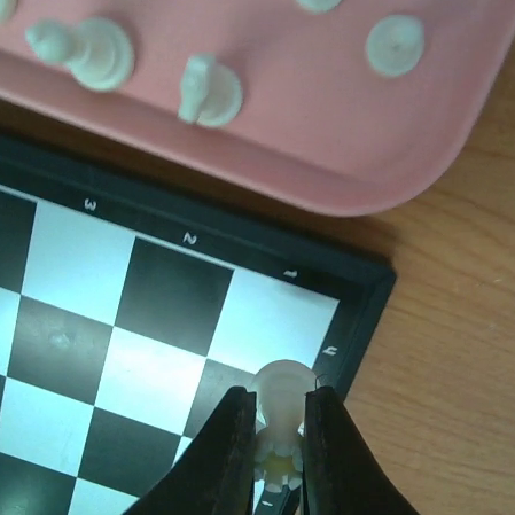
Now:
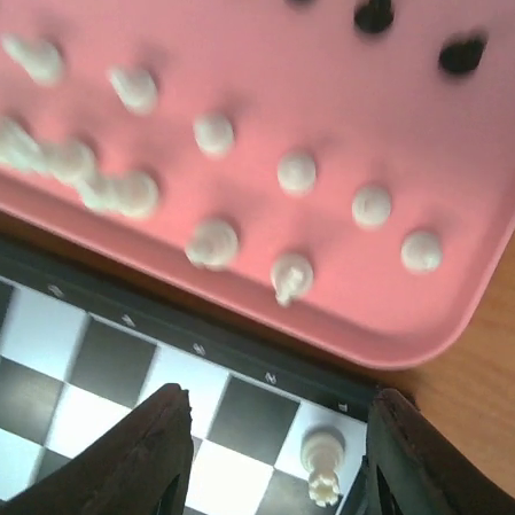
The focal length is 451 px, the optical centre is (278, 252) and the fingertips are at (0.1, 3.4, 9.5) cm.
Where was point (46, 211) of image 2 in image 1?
out of view
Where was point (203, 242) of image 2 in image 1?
[53, 29]
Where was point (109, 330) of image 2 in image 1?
out of view
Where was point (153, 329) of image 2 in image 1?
[27, 182]
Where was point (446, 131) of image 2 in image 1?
out of view
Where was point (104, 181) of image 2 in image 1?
out of view
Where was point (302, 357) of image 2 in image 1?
[231, 209]
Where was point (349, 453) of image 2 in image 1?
[302, 334]
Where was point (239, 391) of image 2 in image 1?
[150, 259]
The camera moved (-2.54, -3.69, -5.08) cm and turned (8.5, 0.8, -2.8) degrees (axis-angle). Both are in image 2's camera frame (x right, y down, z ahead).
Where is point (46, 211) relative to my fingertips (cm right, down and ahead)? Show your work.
In image 1: out of view, so can't triangulate
Depth by eye ≈ 18.9 cm
Right of the camera = (x - centre x) × depth / focal length = (46 - 278) × 18.9 / 451 = -9.7 cm
Down from the camera = (y - centre y) × depth / focal length = (211 - 252) × 18.9 / 451 = -1.7 cm
From the fingertips = (right, down, depth) - fingertips = (-9.7, -1.7, 18.9) - (0.1, 3.4, 9.5) = (-9.8, -5.1, 9.4) cm
Would closing now pinch that exact spot? no
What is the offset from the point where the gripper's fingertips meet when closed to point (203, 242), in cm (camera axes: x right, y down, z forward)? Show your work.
In image 1: (53, 29)
Lens distortion: small
Corrected for the turn = (53, 29) rotated by (-8.5, -0.8, 2.8) degrees = (68, 96)
Parallax in y = 96 - 242 = -146 px
Pixels from centre = 96 - 252 = -156 px
Depth = (focal length × move down - pixels from centre × move ahead) / parallax = (451 × (-3.69) - (-156) × (-5.08)) / (-146) = (-1664.19 - 792.48) / (-146) = -2456.67 / (-146) = 16.8 cm
Right of the camera = (x - centre x) × depth / focal length = (203 - 278) × 16.8 / 451 = -2.8 cm
Down from the camera = (y - centre y) × depth / focal length = (242 - 252) × 16.8 / 451 = -0.4 cm
From the fingertips = (right, down, depth) - fingertips = (-2.8, -0.4, 16.8) - (0.1, 3.4, 9.5) = (-2.9, -3.8, 7.3) cm
Would closing now pinch that exact spot? no
